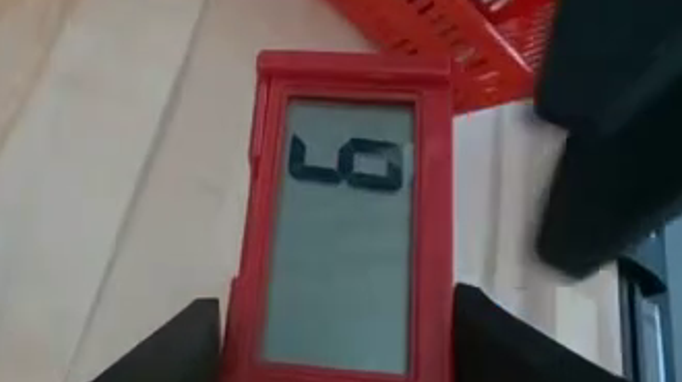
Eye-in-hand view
1. which one closer to camera, point 414,364 or point 474,244?
point 414,364
2. Distance, the red clock at 335,238 to point 492,308 (cm)?
2.7 centimeters
3. depth check: point 172,269 vs the red clock at 335,238, which is farther
point 172,269
4. How far off is point 519,166 from whoever took this picture (cm)?
37.2 centimeters
